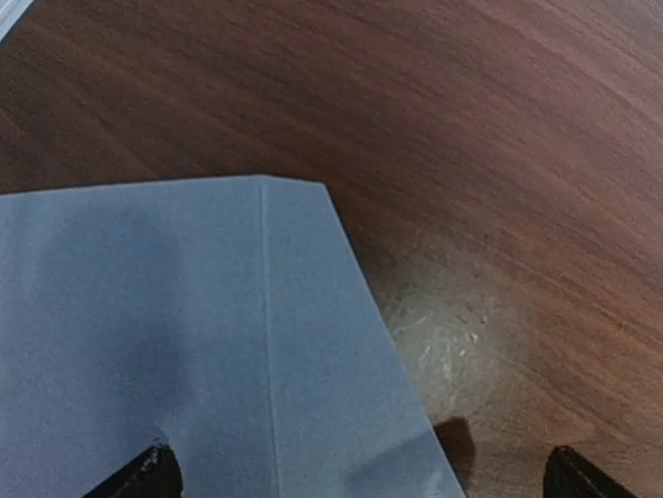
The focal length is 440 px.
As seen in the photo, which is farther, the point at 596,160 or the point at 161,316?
the point at 596,160

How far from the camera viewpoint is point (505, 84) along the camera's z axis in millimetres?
141

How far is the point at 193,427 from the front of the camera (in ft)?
0.357

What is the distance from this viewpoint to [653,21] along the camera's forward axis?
0.165 m

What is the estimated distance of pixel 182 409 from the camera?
10.9 cm

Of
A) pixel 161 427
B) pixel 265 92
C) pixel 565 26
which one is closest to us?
pixel 161 427

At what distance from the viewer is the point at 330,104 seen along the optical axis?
131 mm

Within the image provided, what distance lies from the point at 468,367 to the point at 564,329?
3.6 cm

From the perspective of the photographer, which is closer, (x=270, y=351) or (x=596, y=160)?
(x=270, y=351)

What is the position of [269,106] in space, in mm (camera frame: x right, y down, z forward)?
(-19, -43, 128)

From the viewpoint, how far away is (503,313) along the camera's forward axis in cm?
12.5

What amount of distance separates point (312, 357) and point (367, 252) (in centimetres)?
3.3

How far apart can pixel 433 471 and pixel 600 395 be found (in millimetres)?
64

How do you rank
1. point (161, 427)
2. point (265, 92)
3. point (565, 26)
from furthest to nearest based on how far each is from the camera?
point (565, 26) > point (265, 92) > point (161, 427)

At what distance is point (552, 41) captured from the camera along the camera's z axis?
149 mm

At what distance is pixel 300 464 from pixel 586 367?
9.6 cm

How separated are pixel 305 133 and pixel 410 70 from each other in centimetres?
4.3

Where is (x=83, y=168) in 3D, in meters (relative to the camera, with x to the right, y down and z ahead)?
(-0.075, -0.024, 0.118)

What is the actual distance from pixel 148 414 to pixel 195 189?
0.209 feet

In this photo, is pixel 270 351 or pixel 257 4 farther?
pixel 257 4

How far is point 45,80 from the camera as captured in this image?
0.398ft

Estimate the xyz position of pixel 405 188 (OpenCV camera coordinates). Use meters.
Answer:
(0.022, -0.018, 0.129)

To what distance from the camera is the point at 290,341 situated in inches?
4.56
